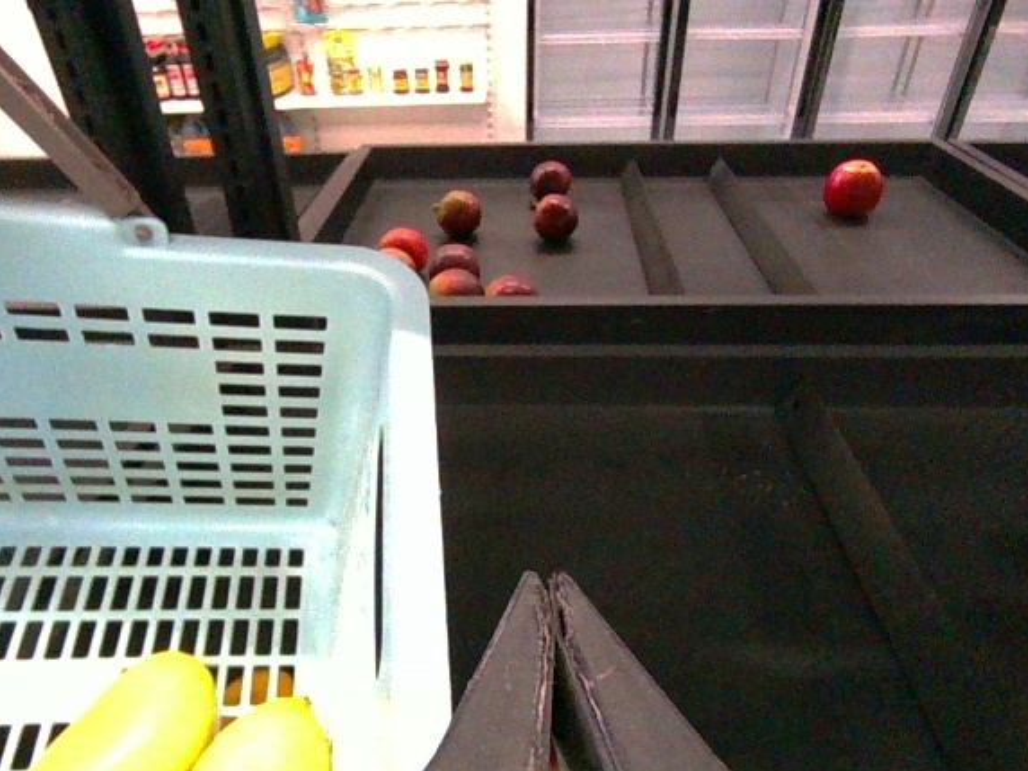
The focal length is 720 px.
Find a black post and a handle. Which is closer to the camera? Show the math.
Black post: at (225, 40), depth: about 70.7 cm
Handle: at (2, 81), depth: about 25.2 cm
Comparison: 25.2 < 70.7
Closer: handle
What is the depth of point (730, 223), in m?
1.243
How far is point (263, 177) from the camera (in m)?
0.793
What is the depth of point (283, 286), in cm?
32.4
